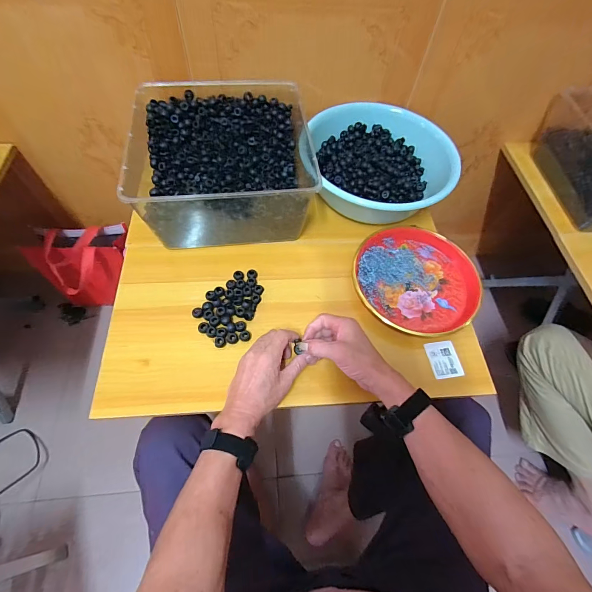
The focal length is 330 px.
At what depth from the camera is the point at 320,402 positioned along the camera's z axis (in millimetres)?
490

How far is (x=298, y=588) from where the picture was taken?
0.466 meters

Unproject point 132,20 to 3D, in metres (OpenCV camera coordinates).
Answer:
(-0.252, -0.425, 0.505)

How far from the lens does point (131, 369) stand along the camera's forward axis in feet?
1.576

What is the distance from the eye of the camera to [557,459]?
28.61 inches

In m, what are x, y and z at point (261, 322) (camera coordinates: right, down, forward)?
(-0.057, 0.043, 0.535)

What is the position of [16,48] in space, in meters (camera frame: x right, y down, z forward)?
(-0.452, -0.401, 0.530)

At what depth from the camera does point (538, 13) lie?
20.89 inches

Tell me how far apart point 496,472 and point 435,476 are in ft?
0.208

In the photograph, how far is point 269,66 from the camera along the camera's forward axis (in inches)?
22.90

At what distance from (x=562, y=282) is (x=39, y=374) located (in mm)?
1408

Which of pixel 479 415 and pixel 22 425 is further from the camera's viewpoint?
pixel 22 425

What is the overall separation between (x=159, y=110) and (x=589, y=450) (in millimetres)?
1071

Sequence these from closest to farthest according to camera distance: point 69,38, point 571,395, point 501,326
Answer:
point 69,38 < point 571,395 < point 501,326

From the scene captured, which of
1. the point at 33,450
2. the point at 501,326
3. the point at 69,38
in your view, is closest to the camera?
the point at 69,38

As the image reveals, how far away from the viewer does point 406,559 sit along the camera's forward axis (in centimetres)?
50.6

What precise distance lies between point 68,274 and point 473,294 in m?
0.876

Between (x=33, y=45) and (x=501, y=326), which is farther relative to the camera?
(x=501, y=326)

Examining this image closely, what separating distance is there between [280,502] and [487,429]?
1.711 feet

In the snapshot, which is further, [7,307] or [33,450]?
[7,307]

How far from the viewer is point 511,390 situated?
3.564 ft

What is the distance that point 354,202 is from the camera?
61.3 centimetres

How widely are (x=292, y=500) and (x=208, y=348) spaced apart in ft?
1.785
